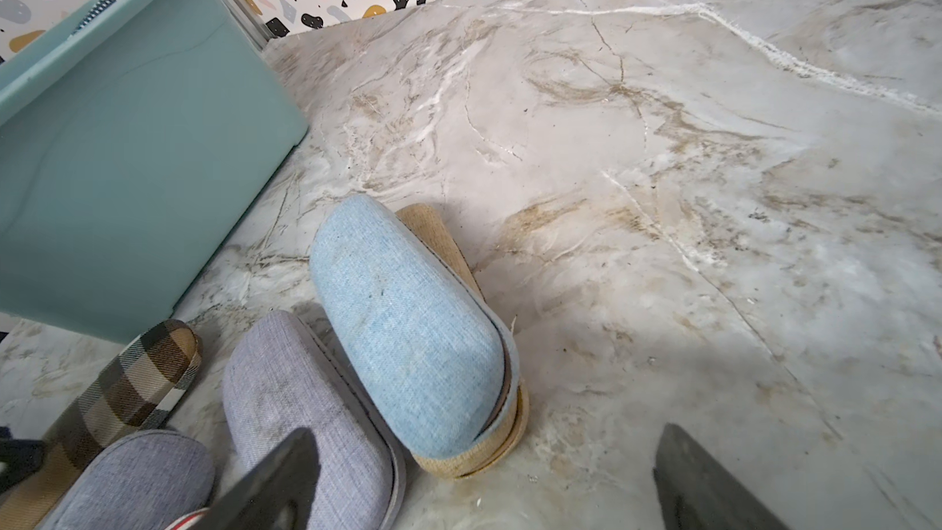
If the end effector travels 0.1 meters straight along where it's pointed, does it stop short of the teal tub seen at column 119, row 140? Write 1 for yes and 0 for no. 1
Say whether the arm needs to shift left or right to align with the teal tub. left
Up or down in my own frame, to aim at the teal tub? up
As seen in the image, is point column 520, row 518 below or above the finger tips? below
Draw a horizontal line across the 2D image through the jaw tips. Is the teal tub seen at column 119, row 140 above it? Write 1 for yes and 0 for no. 1
